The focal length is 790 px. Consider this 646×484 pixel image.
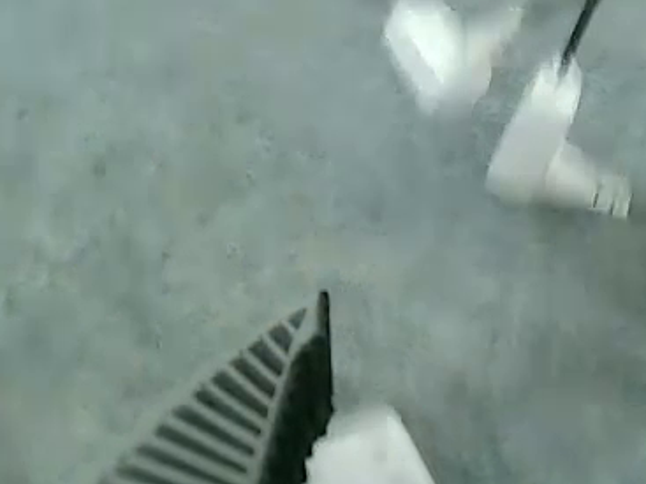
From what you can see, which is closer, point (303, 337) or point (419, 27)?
point (303, 337)

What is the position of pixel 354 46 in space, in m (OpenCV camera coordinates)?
(0.014, -0.089, 0.356)

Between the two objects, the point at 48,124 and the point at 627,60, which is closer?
the point at 48,124

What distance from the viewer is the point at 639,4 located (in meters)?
0.473

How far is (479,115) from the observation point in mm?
348

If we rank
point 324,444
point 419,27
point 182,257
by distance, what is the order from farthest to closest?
point 419,27 → point 182,257 → point 324,444

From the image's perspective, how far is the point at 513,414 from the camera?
0.807 feet

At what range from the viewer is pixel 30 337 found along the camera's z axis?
22.2 centimetres

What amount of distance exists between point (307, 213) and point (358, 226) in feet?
0.061

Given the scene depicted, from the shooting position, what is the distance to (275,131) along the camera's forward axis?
0.304 m

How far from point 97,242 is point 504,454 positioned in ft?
0.449

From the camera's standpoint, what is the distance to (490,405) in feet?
0.807

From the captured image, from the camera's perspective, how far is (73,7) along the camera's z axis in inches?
12.62

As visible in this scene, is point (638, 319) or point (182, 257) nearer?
point (182, 257)

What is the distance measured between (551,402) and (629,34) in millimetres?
275

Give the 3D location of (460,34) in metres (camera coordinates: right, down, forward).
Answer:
(0.057, -0.086, 0.320)

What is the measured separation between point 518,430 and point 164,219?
0.129 meters

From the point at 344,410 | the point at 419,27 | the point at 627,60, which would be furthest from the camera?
the point at 627,60

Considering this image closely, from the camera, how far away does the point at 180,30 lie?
0.330 m

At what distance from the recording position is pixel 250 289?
251 mm

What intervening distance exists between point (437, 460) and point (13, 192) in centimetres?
15.0

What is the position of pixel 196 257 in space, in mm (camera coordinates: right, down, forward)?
(-39, 5, 254)
